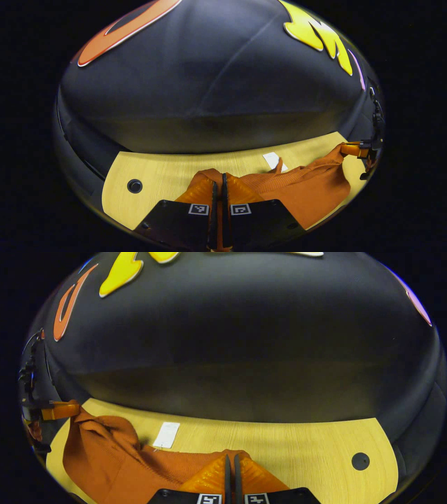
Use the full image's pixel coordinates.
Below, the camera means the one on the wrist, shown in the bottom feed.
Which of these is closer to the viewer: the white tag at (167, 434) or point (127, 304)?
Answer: point (127, 304)
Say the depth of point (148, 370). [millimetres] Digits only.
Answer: 227
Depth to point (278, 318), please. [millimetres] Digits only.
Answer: 142
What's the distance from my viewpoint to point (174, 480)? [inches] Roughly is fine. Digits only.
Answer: 7
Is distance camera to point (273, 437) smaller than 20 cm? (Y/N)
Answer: N.
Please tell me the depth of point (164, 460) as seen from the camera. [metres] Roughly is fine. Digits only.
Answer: 0.21
